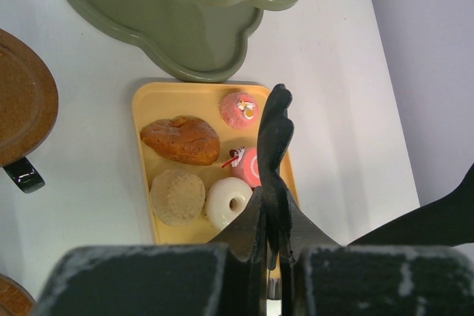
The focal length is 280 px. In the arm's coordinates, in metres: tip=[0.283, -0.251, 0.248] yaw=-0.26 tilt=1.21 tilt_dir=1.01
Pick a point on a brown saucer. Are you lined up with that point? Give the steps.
Brown saucer: pixel (26, 88)
Going straight down, the gripper lands at: (159, 209)
Gap right in the image ≈ -0.119 m
Gap up in the image ≈ 0.082 m
Image right, in the arm's axes = (cos(yaw), sin(yaw)) = (cos(-0.26), sin(-0.26)) = (0.966, -0.257)
Image up, in the arm's axes = (-sin(yaw), cos(yaw)) = (0.257, 0.966)
Move = gap right * image right + gap up * image up = -0.119 * (0.966, -0.257) + 0.082 * (0.257, 0.966) = (-0.094, 0.110) m
Target = tip + move = (0.283, -0.251) + (-0.094, 0.110) = (0.189, -0.141) m
Length of the move = sqrt((-0.094)^2 + 0.110^2) = 0.145 m
Lined up (within 0.02 m)? 0.145 >= 0.02, so no
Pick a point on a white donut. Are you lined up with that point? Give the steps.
White donut: pixel (230, 192)
Going straight down, the gripper lands at: (159, 209)
Gap right in the image ≈ 0.083 m
Gap up in the image ≈ 0.024 m
Image right, in the arm's axes = (cos(yaw), sin(yaw)) = (cos(-0.26), sin(-0.26)) = (0.966, -0.257)
Image up, in the arm's axes = (-sin(yaw), cos(yaw)) = (0.257, 0.966)
Move = gap right * image right + gap up * image up = 0.083 * (0.966, -0.257) + 0.024 * (0.257, 0.966) = (0.086, 0.002) m
Target = tip + move = (0.283, -0.251) + (0.086, 0.002) = (0.369, -0.249) m
Length of the move = sqrt(0.086^2 + 0.002^2) = 0.086 m
Lined up (within 0.02 m)? 0.086 >= 0.02, so no
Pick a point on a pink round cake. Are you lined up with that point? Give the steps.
Pink round cake: pixel (239, 111)
Going straight down, the gripper lands at: (159, 209)
Gap right in the image ≈ 0.095 m
Gap up in the image ≈ 0.137 m
Image right, in the arm's axes = (cos(yaw), sin(yaw)) = (cos(-0.26), sin(-0.26)) = (0.966, -0.257)
Image up, in the arm's axes = (-sin(yaw), cos(yaw)) = (0.257, 0.966)
Move = gap right * image right + gap up * image up = 0.095 * (0.966, -0.257) + 0.137 * (0.257, 0.966) = (0.127, 0.108) m
Target = tip + move = (0.283, -0.251) + (0.127, 0.108) = (0.410, -0.143) m
Length of the move = sqrt(0.127^2 + 0.108^2) = 0.167 m
Lined up (within 0.02 m)? 0.167 >= 0.02, so no
